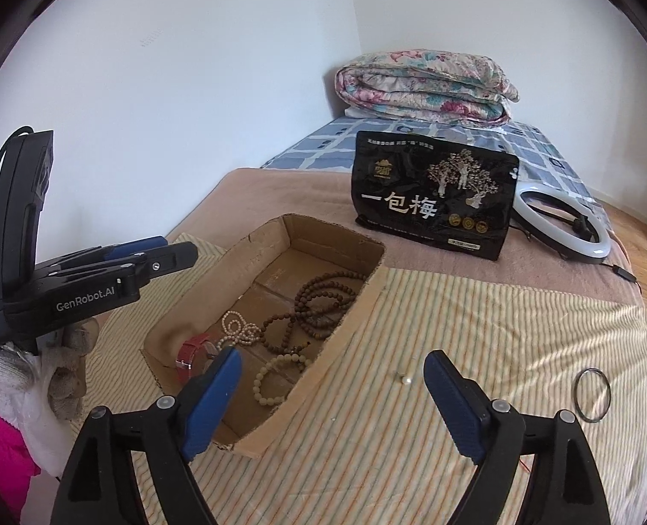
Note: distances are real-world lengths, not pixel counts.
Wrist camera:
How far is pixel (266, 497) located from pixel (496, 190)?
Approximately 42.8 cm.
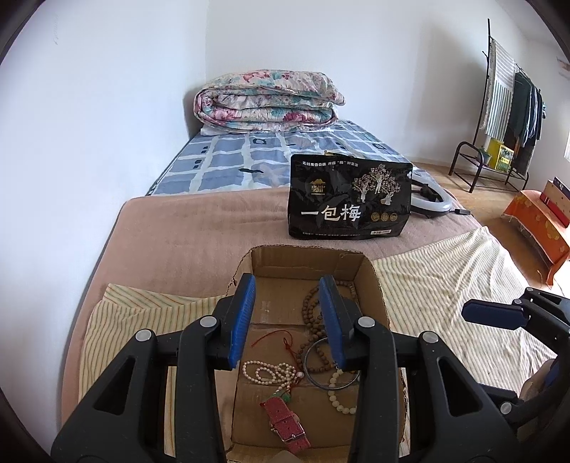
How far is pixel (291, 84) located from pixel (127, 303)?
Approximately 101.9 cm.
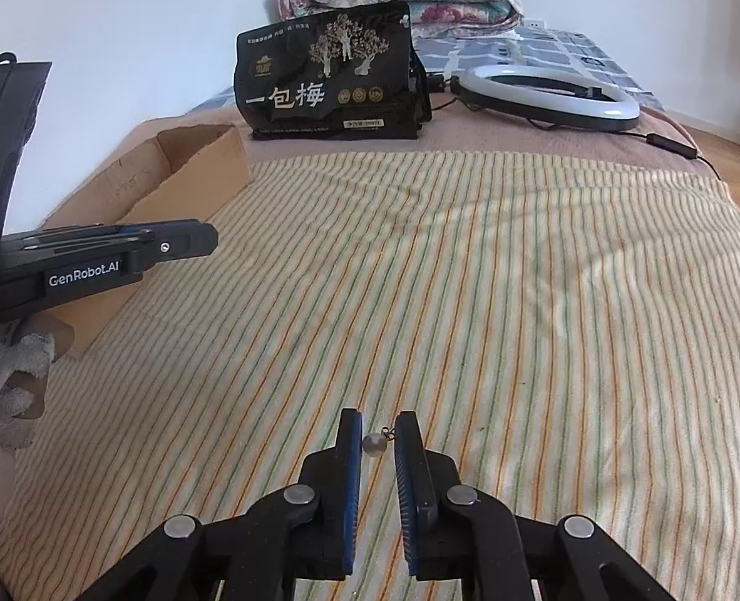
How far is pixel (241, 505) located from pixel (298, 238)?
Approximately 19.2 cm.
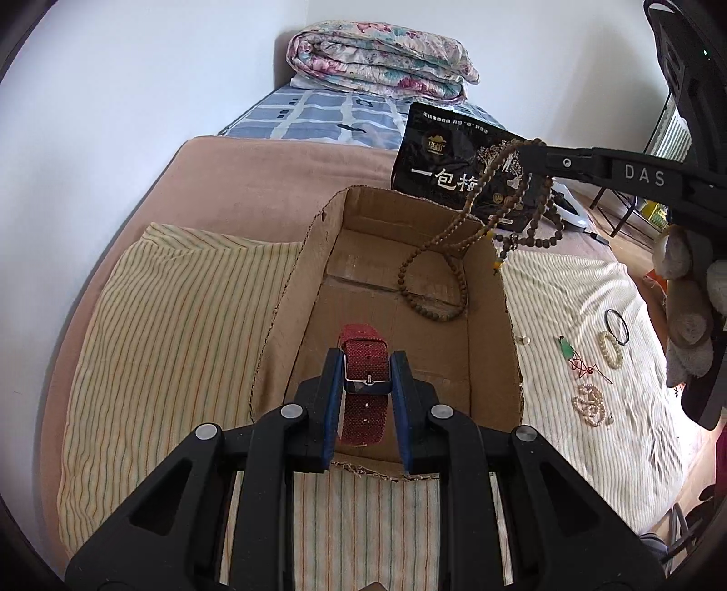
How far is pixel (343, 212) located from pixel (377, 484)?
Approximately 27.4 cm.
